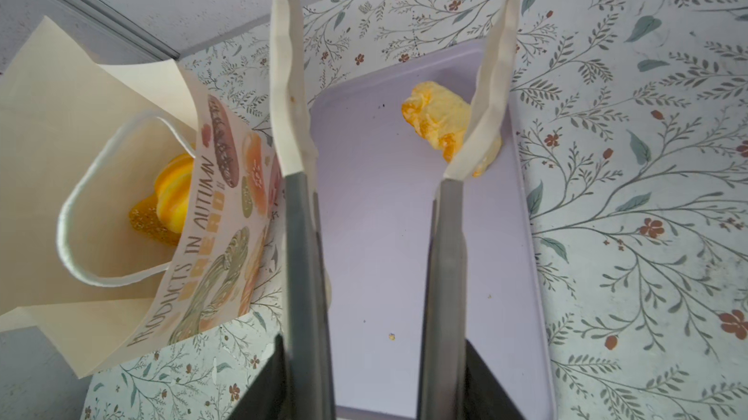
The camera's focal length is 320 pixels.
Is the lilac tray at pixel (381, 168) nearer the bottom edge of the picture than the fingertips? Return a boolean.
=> False.
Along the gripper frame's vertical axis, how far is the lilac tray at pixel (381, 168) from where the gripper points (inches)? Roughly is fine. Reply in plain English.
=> Move 3 inches down.
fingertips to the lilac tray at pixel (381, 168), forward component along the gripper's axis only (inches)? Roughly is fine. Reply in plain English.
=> Looks like 12 inches.
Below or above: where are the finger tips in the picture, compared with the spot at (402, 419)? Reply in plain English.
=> In the picture, the finger tips are above the spot at (402, 419).
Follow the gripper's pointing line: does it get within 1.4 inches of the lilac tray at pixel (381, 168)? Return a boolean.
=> false
